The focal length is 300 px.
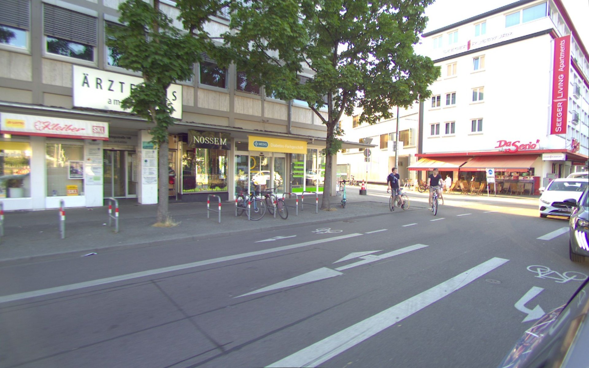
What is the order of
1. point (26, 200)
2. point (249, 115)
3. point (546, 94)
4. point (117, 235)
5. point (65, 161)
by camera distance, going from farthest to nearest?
1. point (546, 94)
2. point (249, 115)
3. point (65, 161)
4. point (26, 200)
5. point (117, 235)

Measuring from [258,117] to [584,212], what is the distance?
12.9 m

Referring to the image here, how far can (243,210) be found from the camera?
413 inches

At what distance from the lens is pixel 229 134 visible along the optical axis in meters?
12.8

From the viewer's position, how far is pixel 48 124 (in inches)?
358

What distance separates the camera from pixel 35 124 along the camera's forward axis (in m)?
8.91

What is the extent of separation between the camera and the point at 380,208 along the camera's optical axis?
1369 centimetres

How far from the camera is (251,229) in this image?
8460 mm

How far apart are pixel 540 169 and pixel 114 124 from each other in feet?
99.6

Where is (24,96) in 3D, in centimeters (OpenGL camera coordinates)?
(-870, 266, -996)

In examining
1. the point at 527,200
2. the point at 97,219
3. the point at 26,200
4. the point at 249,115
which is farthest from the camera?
the point at 527,200

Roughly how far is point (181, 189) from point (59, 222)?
256 inches

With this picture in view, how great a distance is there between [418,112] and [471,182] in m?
9.28

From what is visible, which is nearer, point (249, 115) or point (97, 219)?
point (97, 219)

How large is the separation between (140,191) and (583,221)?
524 inches

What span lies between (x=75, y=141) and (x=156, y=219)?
5.02 metres

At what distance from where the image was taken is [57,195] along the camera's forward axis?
34.7 ft

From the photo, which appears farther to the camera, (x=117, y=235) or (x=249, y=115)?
(x=249, y=115)

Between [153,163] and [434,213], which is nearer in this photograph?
[434,213]

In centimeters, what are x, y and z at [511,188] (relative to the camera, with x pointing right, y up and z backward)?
(1891, -65, -2608)

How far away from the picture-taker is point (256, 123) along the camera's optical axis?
617 inches

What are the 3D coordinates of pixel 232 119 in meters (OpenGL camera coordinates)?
(-2.79, 2.83, -14.71)

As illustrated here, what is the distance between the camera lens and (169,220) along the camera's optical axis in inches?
343
